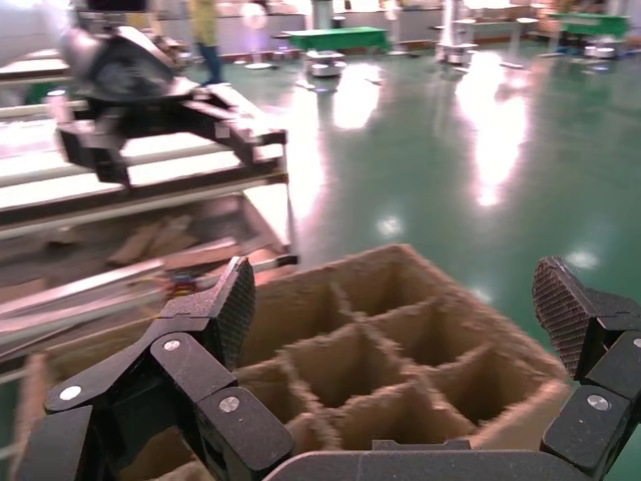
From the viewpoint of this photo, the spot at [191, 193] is 1142 millimeters away.
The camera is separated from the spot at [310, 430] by 356 millimeters.
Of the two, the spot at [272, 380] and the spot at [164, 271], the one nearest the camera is the spot at [272, 380].
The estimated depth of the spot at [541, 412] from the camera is 338 millimeters.
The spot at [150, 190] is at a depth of 1105 millimeters.
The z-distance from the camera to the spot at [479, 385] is 416 millimeters.
